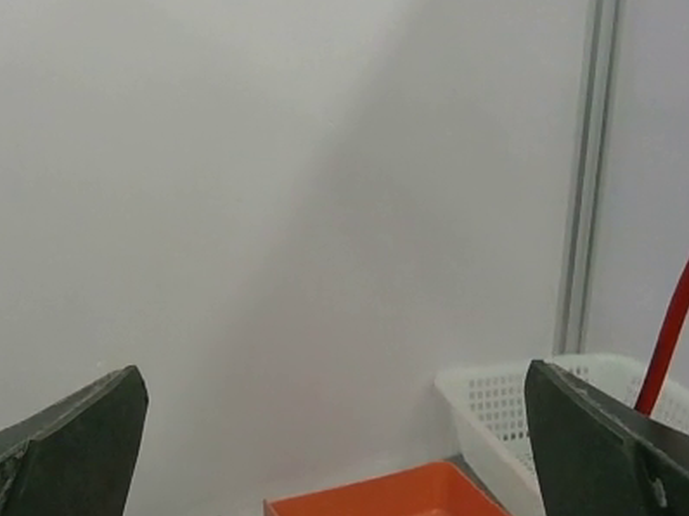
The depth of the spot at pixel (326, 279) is 687 millimetres.
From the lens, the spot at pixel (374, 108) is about 678 millimetres away.
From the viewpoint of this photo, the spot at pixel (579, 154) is 833 millimetres away.
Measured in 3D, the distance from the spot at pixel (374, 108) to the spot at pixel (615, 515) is 607 millimetres.
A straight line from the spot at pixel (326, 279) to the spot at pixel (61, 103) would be 292 millimetres long.
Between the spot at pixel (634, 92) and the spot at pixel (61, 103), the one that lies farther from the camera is the spot at pixel (634, 92).
